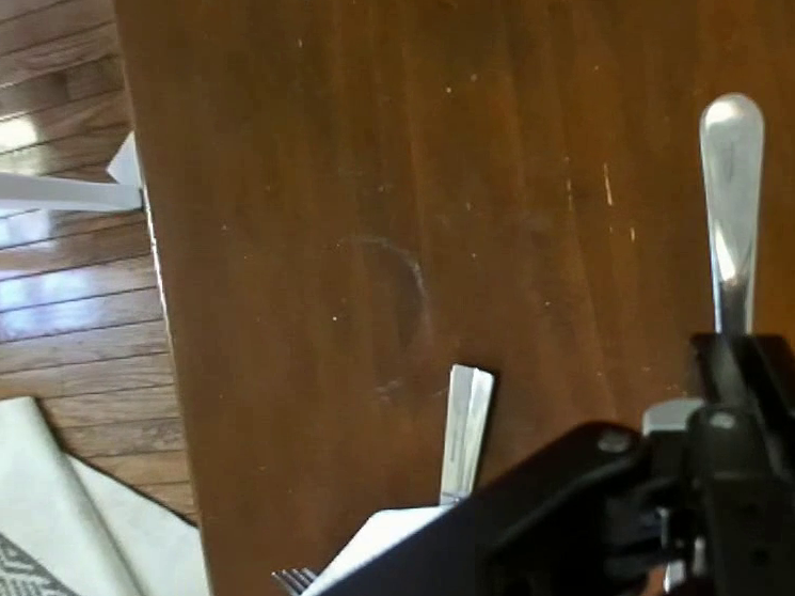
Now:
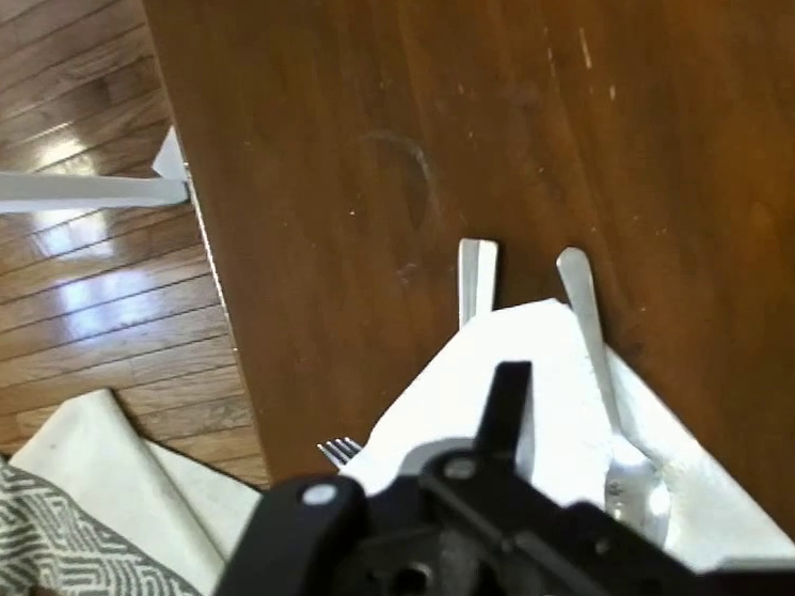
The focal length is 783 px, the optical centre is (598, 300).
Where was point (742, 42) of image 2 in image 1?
[777, 203]
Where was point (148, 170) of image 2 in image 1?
[102, 172]
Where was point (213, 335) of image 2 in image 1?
[154, 352]
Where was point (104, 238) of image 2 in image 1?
[45, 238]
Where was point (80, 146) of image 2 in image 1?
[31, 139]
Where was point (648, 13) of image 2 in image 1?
[679, 158]
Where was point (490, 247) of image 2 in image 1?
[484, 378]
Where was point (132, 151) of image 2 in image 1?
[87, 150]
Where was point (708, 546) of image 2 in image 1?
out of view
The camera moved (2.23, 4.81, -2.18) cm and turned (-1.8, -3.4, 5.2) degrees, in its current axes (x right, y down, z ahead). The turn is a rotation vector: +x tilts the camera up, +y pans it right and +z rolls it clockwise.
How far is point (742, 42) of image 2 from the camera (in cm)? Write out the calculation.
In image 1: (777, 203)
Lens distortion: small
Without the rotation = (777, 203) rotated by (1.8, 3.4, -5.2) degrees = (817, 158)
Disparity in y = 158 - 42 = 116 px
Pixels from centre = 158 - 300 = -142 px
Depth = (focal length · move down - pixels from centre · move ahead) / disparity = (783 · 4.81 - (-142) · (-2.18)) / 116 = (3766.23 - 309.56) / 116 = 3456.67 / 116 = 29.8 cm
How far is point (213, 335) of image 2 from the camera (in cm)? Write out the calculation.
In image 1: (154, 352)
Lens distortion: small
Without the rotation = (154, 352) rotated by (1.8, 3.4, -5.2) degrees = (219, 363)
Disparity in y = 363 - 335 = 28 px
Pixels from centre = 363 - 300 = 63 px
Depth = (focal length · move down - pixels from centre · move ahead) / disparity = (783 · 4.81 - 63 · (-2.18)) / 28 = (3766.23 - (-137.34)) / 28 = 3903.57 / 28 = 139.4 cm
